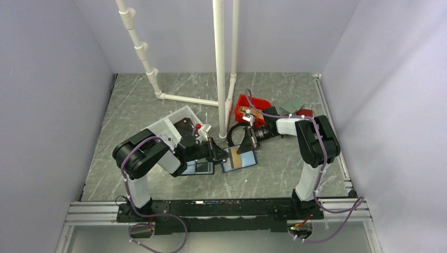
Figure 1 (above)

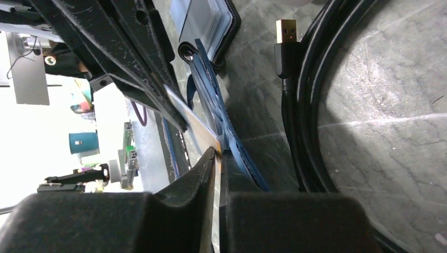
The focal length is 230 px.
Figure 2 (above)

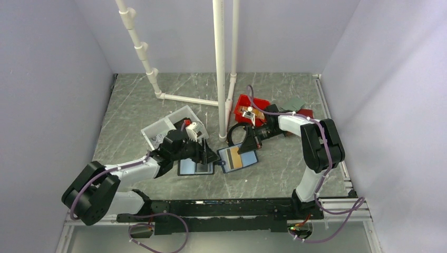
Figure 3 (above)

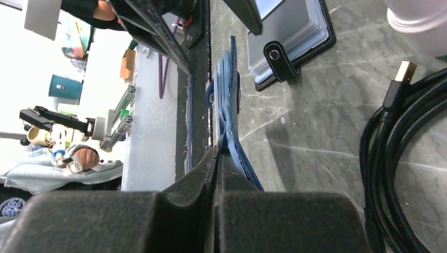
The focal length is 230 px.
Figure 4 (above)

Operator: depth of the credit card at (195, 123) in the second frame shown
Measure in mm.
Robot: Around 152 millimeters.
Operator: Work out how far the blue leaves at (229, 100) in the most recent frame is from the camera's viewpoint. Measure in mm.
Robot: Around 138 millimeters.
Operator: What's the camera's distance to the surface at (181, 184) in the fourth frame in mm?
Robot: Around 86 millimeters.
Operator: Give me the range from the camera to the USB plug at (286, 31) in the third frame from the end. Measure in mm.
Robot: Around 126 millimeters.
